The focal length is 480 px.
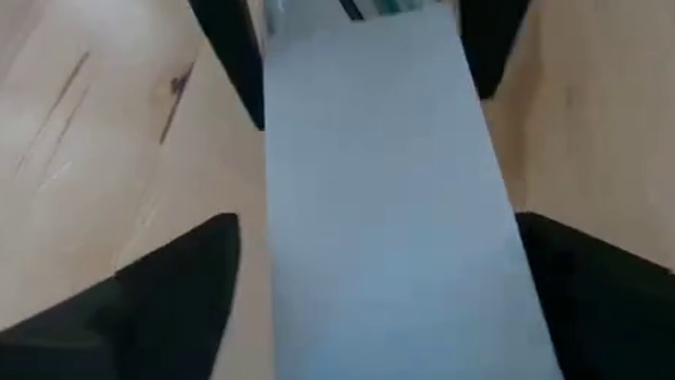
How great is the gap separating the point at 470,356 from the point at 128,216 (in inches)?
5.06

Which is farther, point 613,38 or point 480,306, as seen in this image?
point 613,38

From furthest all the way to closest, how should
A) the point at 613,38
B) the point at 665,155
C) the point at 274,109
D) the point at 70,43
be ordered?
1. the point at 70,43
2. the point at 613,38
3. the point at 665,155
4. the point at 274,109

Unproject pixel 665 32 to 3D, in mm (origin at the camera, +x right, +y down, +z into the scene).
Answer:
(115, -55, 167)

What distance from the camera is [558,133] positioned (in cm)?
15.6

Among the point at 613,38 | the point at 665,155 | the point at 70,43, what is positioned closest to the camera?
the point at 665,155

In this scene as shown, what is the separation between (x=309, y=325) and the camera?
0.284 feet

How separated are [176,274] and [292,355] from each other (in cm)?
2.4

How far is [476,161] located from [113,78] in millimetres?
160

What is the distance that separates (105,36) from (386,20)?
5.88 inches

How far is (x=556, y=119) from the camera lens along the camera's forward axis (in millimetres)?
159

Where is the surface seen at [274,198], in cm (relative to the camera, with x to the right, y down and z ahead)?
(-1.3, 0.2, 9.7)

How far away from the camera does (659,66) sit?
0.529 feet

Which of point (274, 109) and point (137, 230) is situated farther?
point (137, 230)

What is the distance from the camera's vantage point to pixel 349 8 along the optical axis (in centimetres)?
11.7

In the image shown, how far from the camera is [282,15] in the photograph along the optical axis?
0.381ft

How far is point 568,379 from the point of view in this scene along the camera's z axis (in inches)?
3.55

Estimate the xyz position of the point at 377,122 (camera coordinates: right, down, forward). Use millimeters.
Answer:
(8, -14, 101)

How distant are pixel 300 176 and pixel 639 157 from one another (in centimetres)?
11.3

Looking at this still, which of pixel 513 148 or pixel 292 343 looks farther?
pixel 513 148

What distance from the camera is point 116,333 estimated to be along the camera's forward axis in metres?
0.062

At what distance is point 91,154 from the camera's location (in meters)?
0.180

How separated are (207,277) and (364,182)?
1.35 inches
